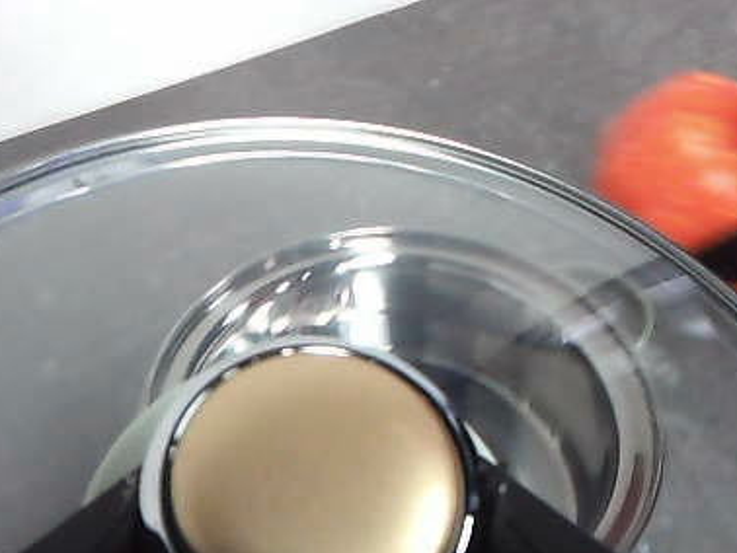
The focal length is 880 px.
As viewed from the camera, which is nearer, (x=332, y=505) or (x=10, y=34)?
(x=332, y=505)

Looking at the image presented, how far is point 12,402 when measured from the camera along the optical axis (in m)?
0.193

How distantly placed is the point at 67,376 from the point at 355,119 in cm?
63.2

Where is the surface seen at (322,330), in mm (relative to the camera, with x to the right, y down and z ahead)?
(-11, 13, 210)

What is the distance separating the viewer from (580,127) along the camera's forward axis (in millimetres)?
784

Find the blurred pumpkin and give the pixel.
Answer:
(693,156)

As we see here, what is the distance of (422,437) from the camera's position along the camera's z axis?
0.363 feet

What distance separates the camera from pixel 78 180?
0.675ft

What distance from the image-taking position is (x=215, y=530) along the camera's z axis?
3.96 inches

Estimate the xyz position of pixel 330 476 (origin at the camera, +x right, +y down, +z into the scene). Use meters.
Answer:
(-0.005, 0.024, 0.106)

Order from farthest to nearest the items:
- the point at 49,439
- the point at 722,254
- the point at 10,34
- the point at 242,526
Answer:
the point at 10,34
the point at 722,254
the point at 49,439
the point at 242,526

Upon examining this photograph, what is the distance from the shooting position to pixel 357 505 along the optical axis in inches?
4.08

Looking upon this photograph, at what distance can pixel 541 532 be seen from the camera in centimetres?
10.5

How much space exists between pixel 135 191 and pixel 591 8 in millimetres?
806

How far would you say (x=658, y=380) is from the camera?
0.207m

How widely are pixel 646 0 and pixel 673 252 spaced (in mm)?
798

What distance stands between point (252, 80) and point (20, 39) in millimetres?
215

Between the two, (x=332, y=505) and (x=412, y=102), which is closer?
(x=332, y=505)
